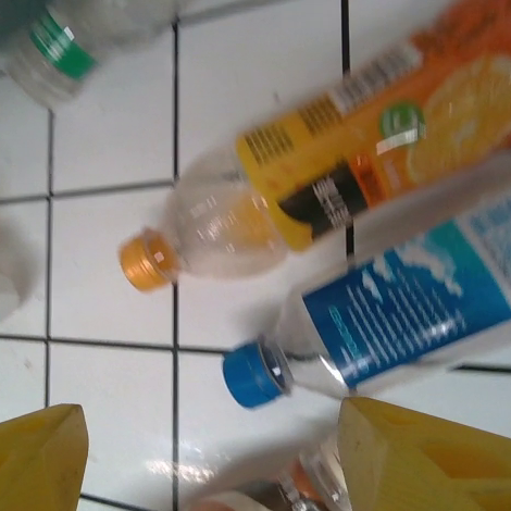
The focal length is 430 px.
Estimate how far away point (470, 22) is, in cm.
15.0
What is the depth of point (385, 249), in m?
0.164
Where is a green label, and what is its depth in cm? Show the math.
Pixel: (54, 40)
Edge pixels: (48, 60), (73, 36)
Apparent span = sqrt((73 - 48)**2 + (60 - 36)**2) = 35 px
Physical span ~ 2.0 cm
Depth = focal length * physical span / apparent span = 430 * 2.0 / 35 = 24.6 cm
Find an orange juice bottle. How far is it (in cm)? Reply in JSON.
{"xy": [458, 92], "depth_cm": 15.1}
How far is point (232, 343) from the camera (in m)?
0.242
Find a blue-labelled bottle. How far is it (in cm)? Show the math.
Pixel: (460, 290)
Edge pixels: (377, 255), (435, 367)
Apparent span = sqrt((435 - 377)**2 + (367 - 255)**2) = 126 px
Physical span ~ 4.6 cm
Depth = focal length * physical span / apparent span = 430 * 4.6 / 126 = 15.7 cm
